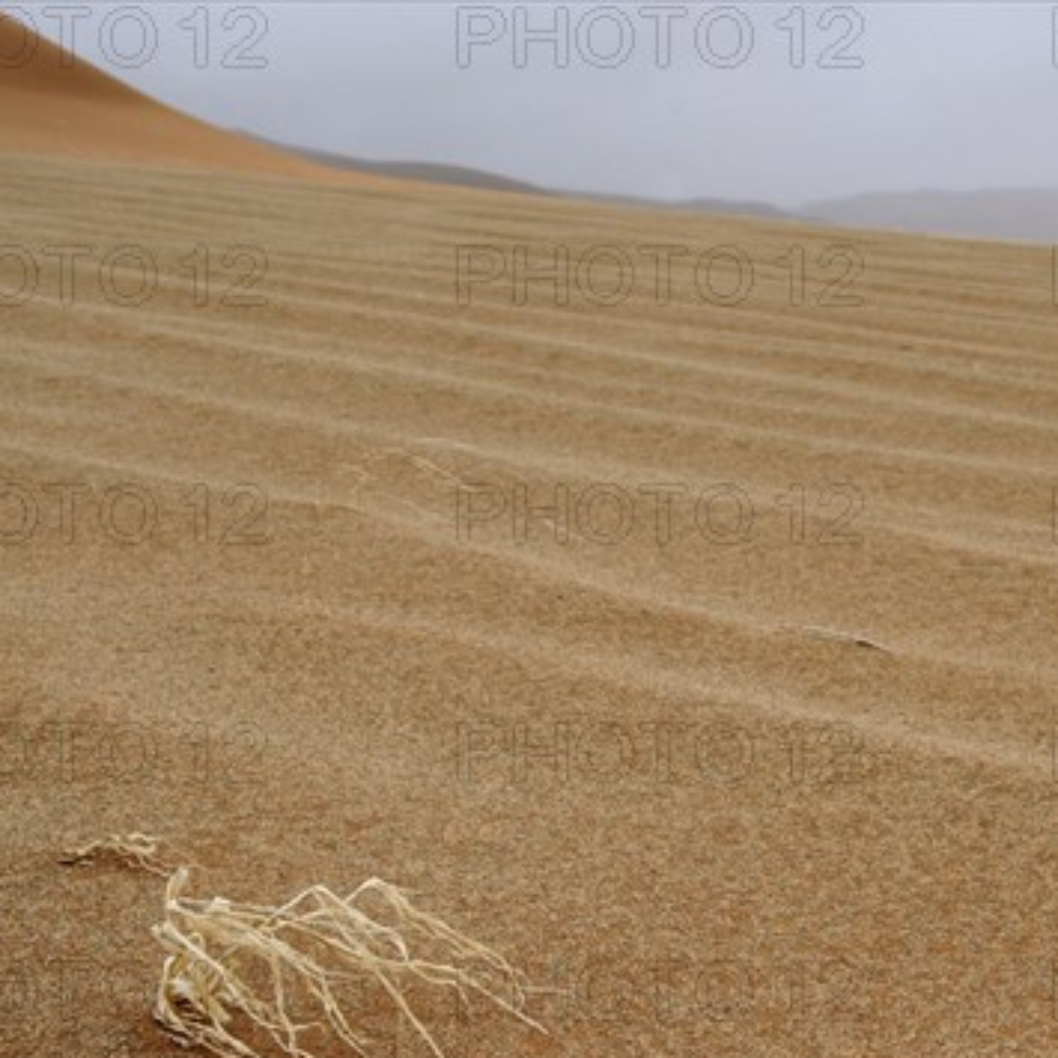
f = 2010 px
**Question:** what is distance between the plant root at column 308, row 973 and point column 7, row 827
A rough figure will do.
**Answer:** 1ft.

**Question:** How far away from the viewer does the plant root at column 308, row 973 sit?
A: 2ft
B: 4ft
**Answer:** B

**Question:** Depth reading at point column 22, row 874?
A: 8ft
B: 15ft
C: 4ft
D: 2ft
**Answer:** C

**Question:** Compute the norm of the vector from point column 445, row 874 to point column 821, row 791.
A: 1ft
B: 2ft
C: 3ft
D: 5ft
**Answer:** A

**Question:** What's the z-distance of point column 7, row 827 from the camera? A rough figure will do.
**Answer:** 4ft.

